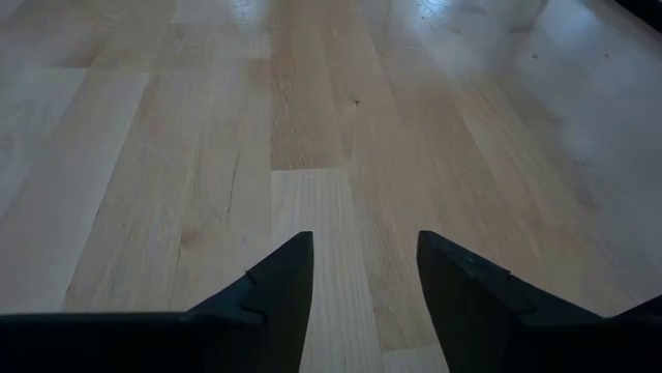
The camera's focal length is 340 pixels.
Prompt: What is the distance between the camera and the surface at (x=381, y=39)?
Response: 11.6 in.

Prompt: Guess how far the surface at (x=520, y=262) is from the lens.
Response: 6.6 in.

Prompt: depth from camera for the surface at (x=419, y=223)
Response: 7.0 in.

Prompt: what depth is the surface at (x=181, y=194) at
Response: 7.0 in.

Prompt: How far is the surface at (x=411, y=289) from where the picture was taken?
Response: 6.1 in.

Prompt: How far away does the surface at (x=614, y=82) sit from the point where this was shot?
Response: 11.0 in.

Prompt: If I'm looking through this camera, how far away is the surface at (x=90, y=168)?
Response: 7.3 in.

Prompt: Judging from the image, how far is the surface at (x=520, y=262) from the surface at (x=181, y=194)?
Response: 7.0 in.

